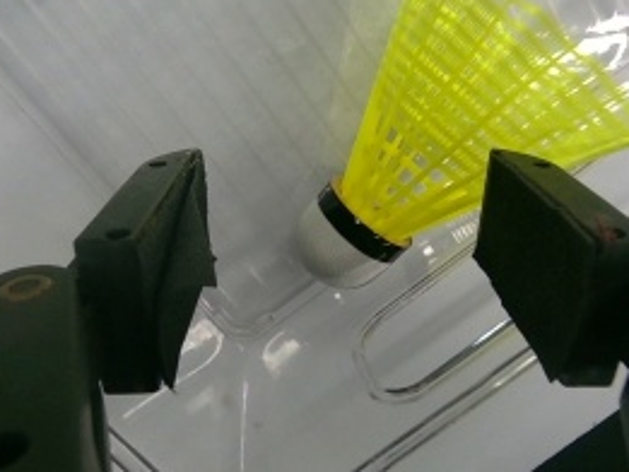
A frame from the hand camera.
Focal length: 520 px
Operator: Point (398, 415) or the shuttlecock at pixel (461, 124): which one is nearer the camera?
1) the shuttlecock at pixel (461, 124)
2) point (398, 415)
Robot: 1) the shuttlecock at pixel (461, 124)
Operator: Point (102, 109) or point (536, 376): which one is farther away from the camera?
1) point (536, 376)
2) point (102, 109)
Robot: 1) point (536, 376)
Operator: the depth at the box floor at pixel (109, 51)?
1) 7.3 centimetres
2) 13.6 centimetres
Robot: 2) 13.6 centimetres
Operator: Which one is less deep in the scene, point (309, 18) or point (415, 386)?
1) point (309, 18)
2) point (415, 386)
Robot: 1) point (309, 18)
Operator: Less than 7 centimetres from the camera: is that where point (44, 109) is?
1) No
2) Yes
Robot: 1) No
